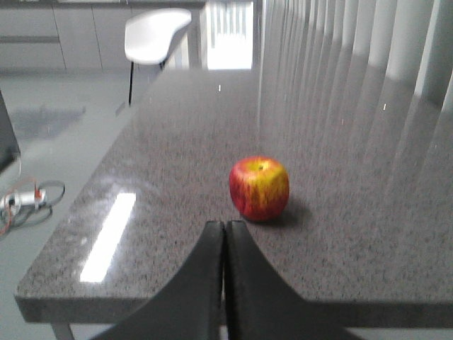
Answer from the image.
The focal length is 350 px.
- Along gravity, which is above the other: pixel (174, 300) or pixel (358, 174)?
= pixel (174, 300)
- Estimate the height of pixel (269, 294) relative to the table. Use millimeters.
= 206
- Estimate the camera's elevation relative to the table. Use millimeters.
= 270
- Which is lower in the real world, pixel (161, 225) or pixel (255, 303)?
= pixel (161, 225)
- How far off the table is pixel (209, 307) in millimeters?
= 210
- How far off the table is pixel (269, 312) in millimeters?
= 209
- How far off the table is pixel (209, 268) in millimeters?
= 204
